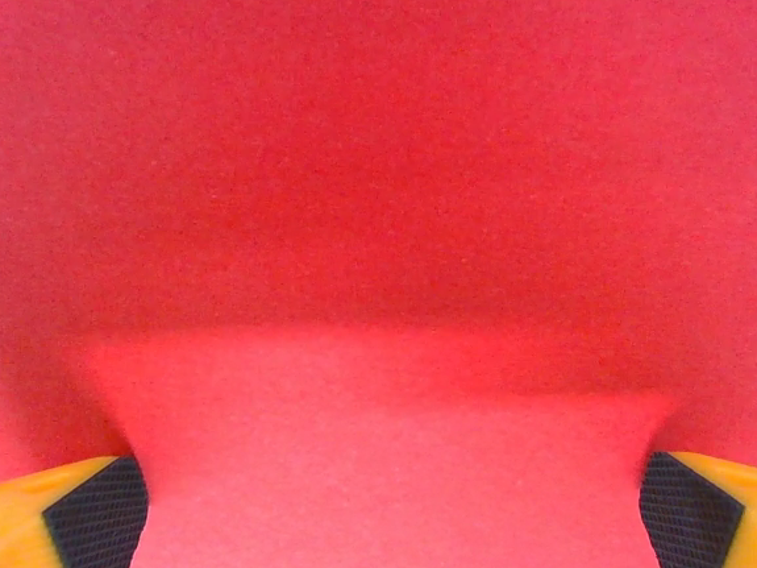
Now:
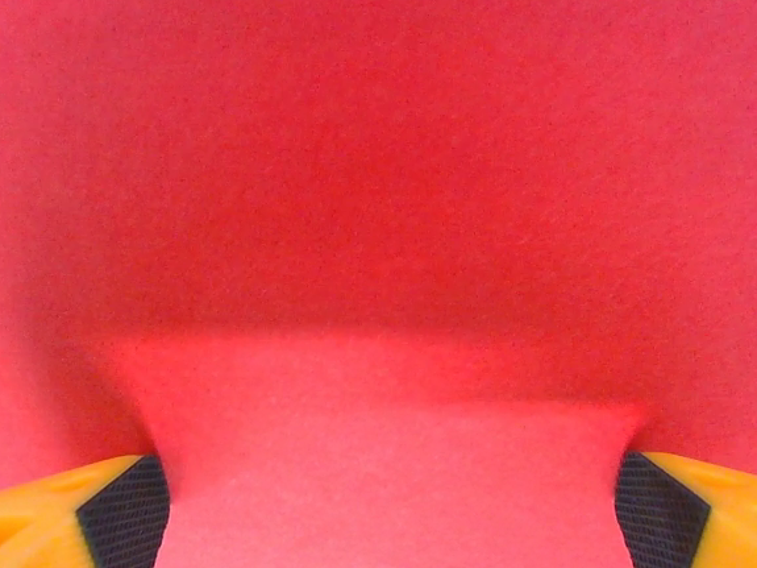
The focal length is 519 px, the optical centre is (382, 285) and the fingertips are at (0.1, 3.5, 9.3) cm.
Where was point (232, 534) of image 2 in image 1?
[214, 536]
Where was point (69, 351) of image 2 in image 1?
[36, 357]
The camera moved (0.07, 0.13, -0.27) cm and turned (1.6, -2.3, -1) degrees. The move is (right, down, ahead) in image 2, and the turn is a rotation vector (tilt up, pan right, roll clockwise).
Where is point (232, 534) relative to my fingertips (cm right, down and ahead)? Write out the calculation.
Same point in image 1: (214, 536)
Lens distortion: small
With the camera's turn undone = (214, 536) rotated by (-1.6, 2.3, 1) degrees = (230, 548)
Shift in y = 548 − 534 = 14 px
Pixels from centre = 548 − 285 = 263 px
Depth = (focal length × move down − pixels from centre × move ahead) / shift = (519 × 0.13 − 263 × (-0.27)) / 14 = (67.47 − (-71.01)) / 14 = 138.48 / 14 = 9.9 cm
Right of the camera = (x − centre x) × depth / focal length = (232 − 382) × 9.9 / 519 = -2.9 cm
Down from the camera = (y − centre y) × depth / focal length = (534 − 285) × 9.9 / 519 = 4.7 cm
From the fingertips = (right, down, depth) − fingertips = (-2.9, 4.7, 9.9) − (0.1, 3.5, 9.3) = (-3.0, 1.2, 0.6) cm
Between the fingers? maybe
